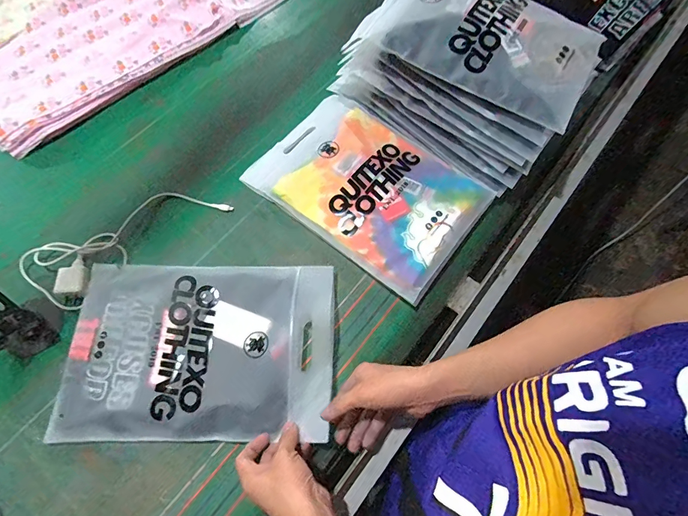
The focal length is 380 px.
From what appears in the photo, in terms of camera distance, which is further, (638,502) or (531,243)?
(531,243)

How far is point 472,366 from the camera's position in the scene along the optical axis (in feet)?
1.407

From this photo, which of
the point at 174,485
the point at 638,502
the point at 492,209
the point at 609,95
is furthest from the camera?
the point at 609,95

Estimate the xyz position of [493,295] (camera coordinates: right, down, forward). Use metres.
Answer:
(0.240, 0.060, 0.608)

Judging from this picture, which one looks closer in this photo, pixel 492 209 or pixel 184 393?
pixel 184 393

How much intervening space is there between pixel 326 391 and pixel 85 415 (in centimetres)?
31.5

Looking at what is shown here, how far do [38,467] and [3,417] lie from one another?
88mm

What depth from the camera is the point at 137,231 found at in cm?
61.3

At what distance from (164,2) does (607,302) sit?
36.92 inches

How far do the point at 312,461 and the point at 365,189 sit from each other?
40.4 centimetres

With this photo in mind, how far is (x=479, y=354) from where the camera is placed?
431 mm

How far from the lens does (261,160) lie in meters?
0.669

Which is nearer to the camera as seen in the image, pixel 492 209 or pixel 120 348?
pixel 120 348

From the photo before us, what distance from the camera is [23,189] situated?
2.115 ft

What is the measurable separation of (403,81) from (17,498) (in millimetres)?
775

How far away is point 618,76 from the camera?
800mm

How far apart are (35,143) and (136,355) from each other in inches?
17.36

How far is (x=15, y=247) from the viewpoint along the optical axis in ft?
1.986

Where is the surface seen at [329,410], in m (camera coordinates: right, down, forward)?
(-0.017, 0.181, 0.451)

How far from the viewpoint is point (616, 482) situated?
22.3cm

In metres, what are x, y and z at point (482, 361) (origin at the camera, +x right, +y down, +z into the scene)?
(0.157, 0.117, 0.428)

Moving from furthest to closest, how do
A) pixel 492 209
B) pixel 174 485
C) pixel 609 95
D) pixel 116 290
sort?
pixel 609 95, pixel 492 209, pixel 116 290, pixel 174 485

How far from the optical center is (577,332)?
1.304 feet
